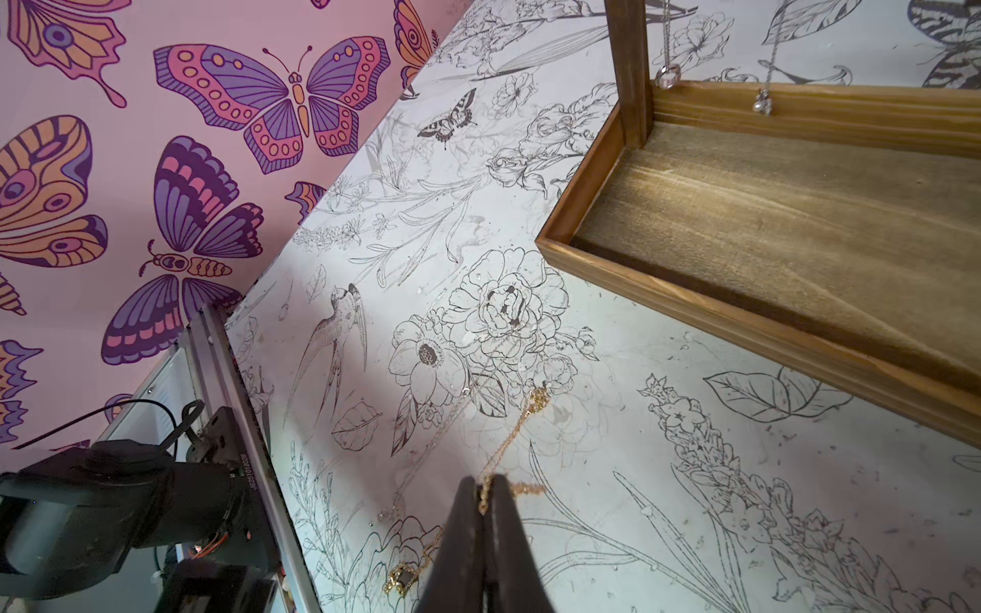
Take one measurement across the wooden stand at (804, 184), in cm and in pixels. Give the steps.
Real size: about 15.4 cm
Opposite edges: (756, 352), (833, 86)
Size in pixels = sqrt((833 - 756)^2 + (352 - 86)^2) = 277 px
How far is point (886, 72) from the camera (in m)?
0.227
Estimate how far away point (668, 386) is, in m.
0.216
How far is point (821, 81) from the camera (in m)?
0.244
